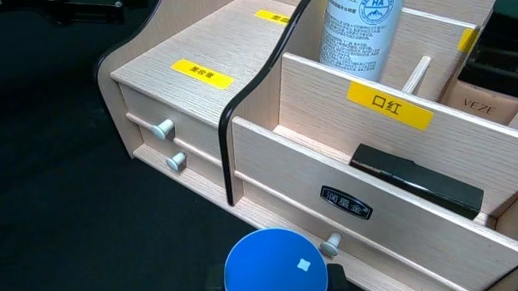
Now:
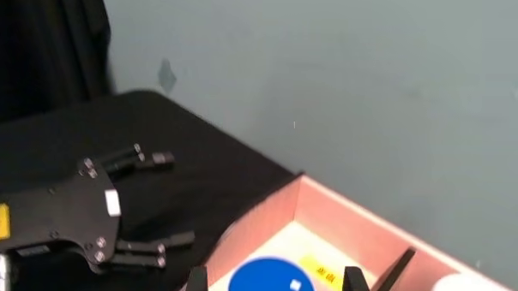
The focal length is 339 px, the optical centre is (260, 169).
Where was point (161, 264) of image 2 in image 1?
[118, 6]
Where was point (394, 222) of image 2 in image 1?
hidden
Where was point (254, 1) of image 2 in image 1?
out of view
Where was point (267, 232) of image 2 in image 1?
out of view
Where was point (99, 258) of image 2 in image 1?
out of view
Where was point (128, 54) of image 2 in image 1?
out of view
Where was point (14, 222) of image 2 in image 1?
out of view
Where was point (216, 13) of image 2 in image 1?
out of view
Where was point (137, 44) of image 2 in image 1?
out of view
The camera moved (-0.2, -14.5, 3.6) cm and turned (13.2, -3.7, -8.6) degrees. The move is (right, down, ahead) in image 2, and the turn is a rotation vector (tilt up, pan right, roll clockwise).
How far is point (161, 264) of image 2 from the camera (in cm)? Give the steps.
Same point in image 1: (118, 6)
Lens distortion: small
With the camera's turn undone = (118, 6) rotated by (-13.2, 3.7, 8.6) degrees = (171, 81)
Shift in y = 81 − 264 = -183 px
Pixels from centre = 81 − 169 = -88 px
Depth = (focal length × move down − pixels from centre × move ahead) ÷ shift = (339 × (-14.5) − (-88) × 3.6) ÷ (-183) = (-4915.5 − (-316.8)) ÷ (-183) = -4598.7 ÷ (-183) = 25.1 cm
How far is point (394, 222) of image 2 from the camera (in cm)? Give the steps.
Same point in image 1: hidden, so can't triangulate
Depth by eye ≈ 45.3 cm
